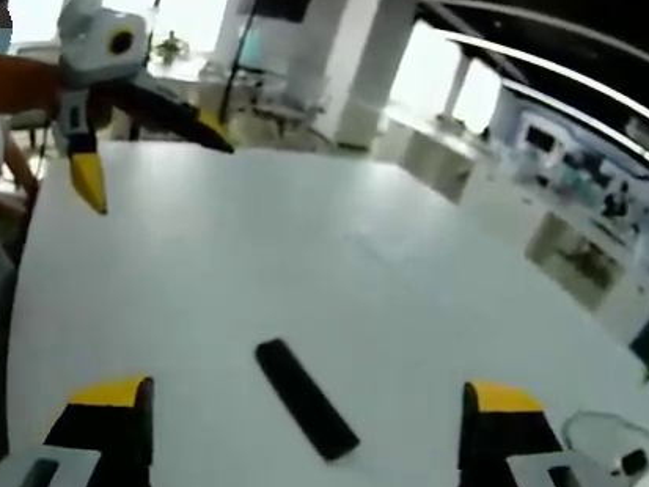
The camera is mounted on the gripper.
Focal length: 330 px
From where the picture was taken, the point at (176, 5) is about 107.7 inches away.
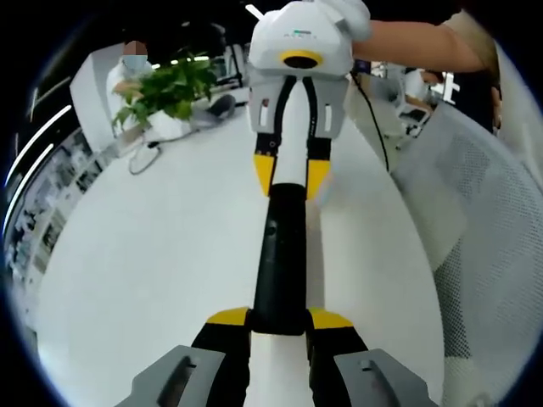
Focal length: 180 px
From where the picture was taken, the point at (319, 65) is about 4.1 inches away.
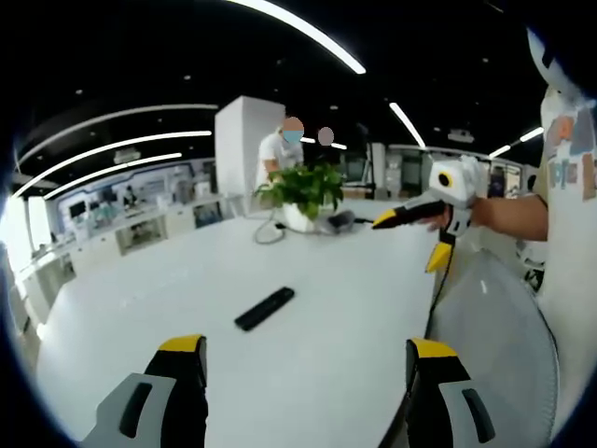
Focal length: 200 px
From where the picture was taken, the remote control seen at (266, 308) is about 14.4 inches away.
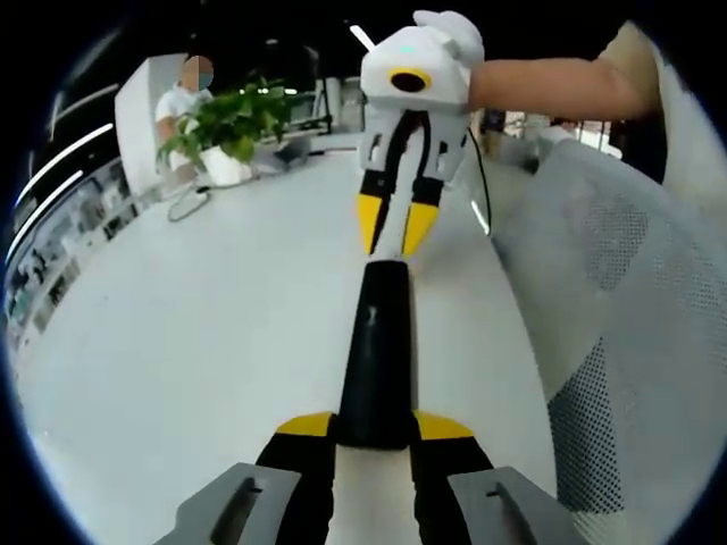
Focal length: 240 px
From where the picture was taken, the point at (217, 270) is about 9.3 inches away.
